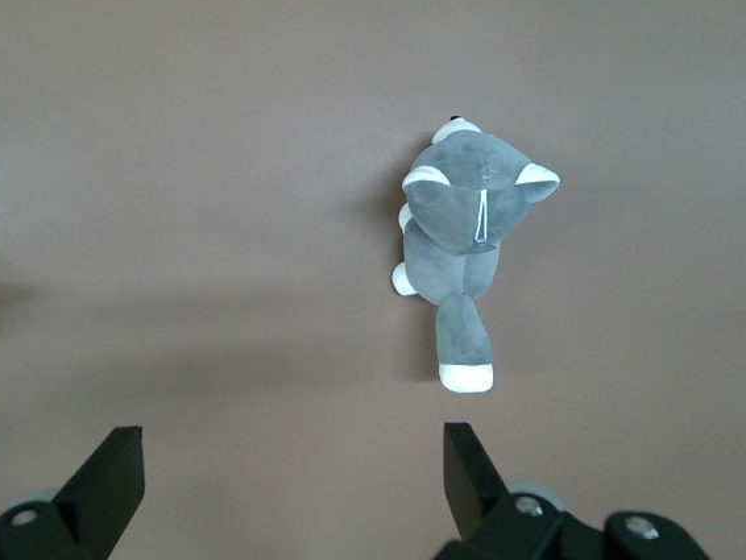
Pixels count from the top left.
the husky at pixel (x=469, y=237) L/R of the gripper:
Right
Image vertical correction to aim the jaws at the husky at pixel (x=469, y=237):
Up
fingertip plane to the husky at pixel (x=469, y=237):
30.8 centimeters
